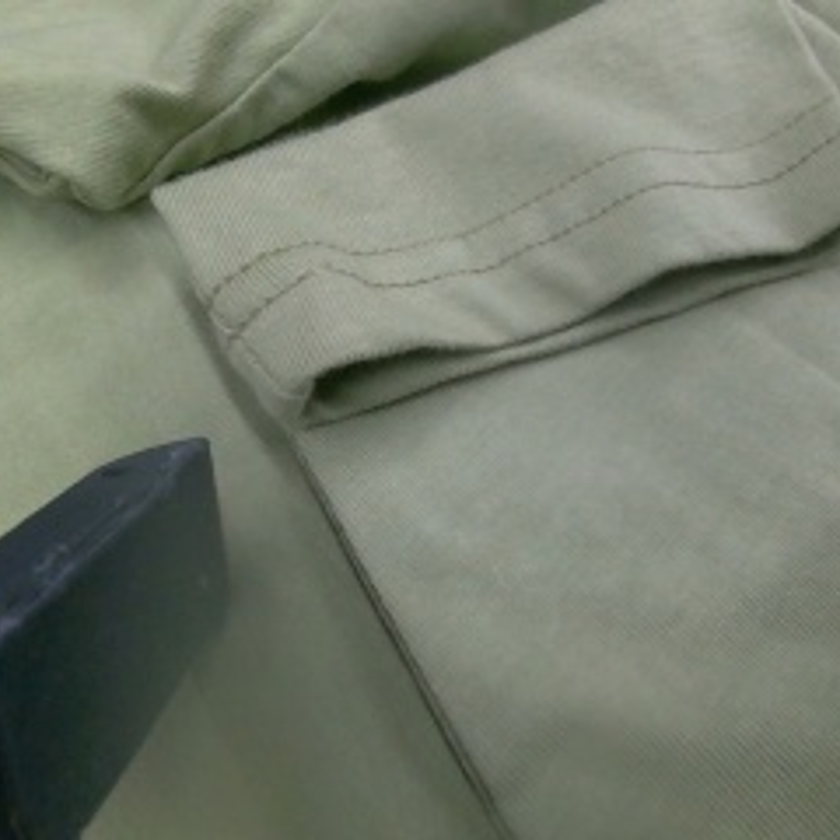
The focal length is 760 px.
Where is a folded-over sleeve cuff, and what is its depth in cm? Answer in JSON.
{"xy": [467, 232], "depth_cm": 11.8}
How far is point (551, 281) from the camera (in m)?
0.115
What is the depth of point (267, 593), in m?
0.095
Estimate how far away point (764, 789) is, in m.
0.084
